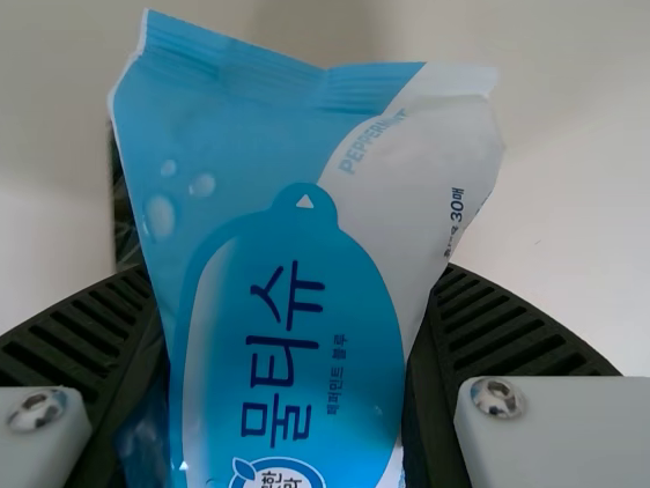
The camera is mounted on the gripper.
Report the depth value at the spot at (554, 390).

67 millimetres from the camera.

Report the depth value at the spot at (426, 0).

139 millimetres from the camera.

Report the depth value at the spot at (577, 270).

193 millimetres from the camera.

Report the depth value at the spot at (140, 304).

99 millimetres from the camera.

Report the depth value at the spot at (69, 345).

83 millimetres from the camera.

